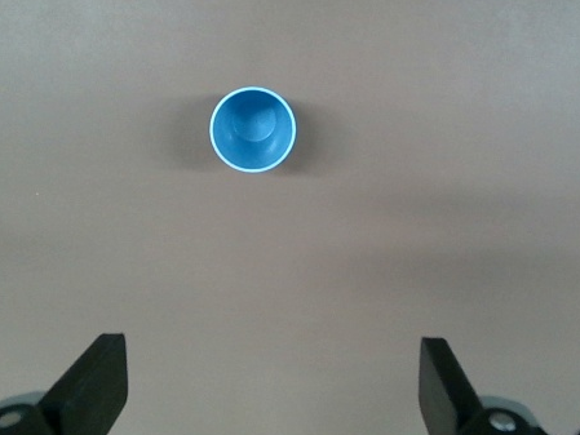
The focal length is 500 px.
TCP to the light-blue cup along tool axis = 16 inches
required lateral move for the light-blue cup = left
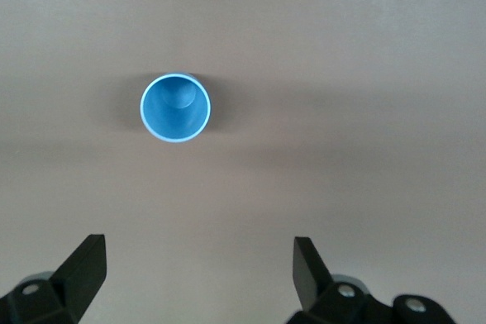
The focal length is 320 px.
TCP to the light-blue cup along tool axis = 12 inches
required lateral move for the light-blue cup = left
